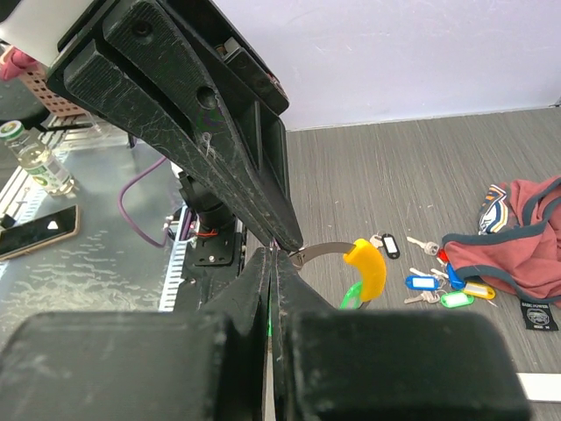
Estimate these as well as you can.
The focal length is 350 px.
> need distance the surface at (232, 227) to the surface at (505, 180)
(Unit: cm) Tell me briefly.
Just about 51.1 centimeters.
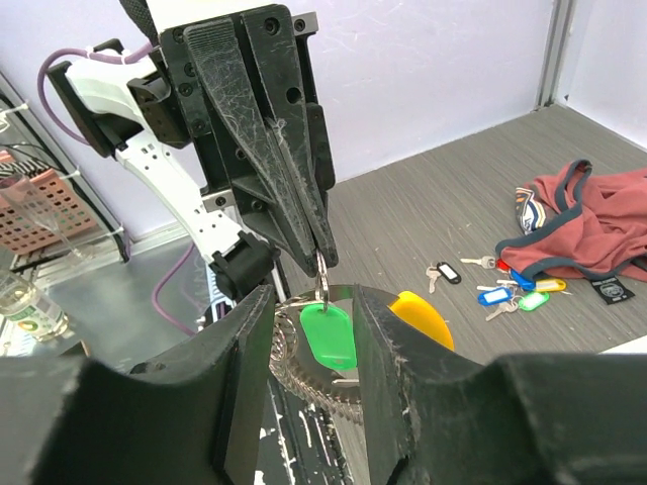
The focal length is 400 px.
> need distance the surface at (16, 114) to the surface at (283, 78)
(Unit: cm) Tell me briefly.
Just about 66.5 centimeters.
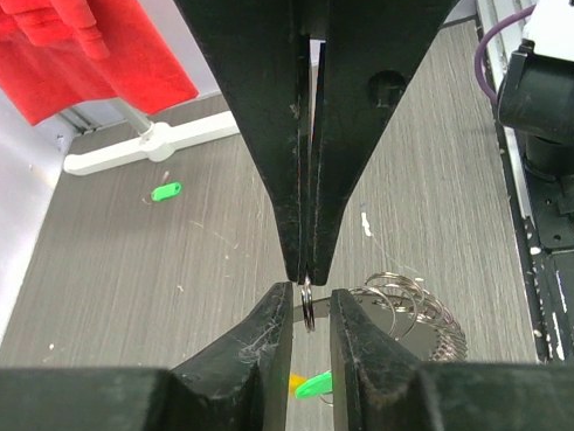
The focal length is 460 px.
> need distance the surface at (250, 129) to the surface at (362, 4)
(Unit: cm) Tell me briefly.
Just about 3.9 centimeters.
